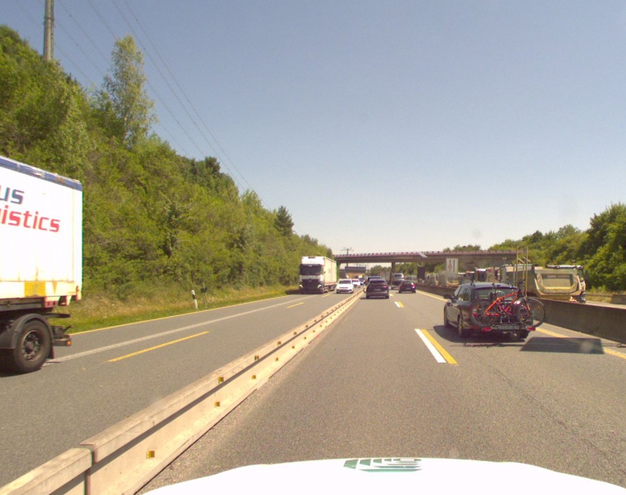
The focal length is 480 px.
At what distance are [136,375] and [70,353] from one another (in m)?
2.32

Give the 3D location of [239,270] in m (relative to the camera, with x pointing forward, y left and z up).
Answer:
(44.76, 6.31, -2.23)

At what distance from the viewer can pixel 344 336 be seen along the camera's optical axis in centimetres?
1257

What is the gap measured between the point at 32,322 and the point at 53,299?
1.89 feet

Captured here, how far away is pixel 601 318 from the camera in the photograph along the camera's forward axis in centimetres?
1201

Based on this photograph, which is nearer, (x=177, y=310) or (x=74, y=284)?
(x=74, y=284)

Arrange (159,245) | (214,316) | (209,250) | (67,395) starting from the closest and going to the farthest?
(67,395) < (214,316) < (159,245) < (209,250)

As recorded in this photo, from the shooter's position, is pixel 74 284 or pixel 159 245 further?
pixel 159 245

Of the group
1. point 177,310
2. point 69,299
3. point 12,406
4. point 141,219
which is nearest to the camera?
point 12,406

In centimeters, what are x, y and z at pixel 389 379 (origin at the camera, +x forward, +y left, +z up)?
(711, -120, -201)

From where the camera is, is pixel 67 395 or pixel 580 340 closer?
pixel 67 395

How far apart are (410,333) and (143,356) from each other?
6723 millimetres

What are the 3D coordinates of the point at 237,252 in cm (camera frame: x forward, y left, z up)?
(4404, 637, -57)

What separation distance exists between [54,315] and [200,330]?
628 cm

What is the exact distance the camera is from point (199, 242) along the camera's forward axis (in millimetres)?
36554

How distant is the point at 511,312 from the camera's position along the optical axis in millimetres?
10360

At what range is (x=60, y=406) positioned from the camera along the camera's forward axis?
6.25 meters

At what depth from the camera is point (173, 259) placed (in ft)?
101

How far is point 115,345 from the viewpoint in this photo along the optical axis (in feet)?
39.3

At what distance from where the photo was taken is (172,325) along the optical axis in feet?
55.7

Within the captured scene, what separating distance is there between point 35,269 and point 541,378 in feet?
27.8

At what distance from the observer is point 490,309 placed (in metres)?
10.1

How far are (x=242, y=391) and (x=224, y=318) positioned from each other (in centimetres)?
1406
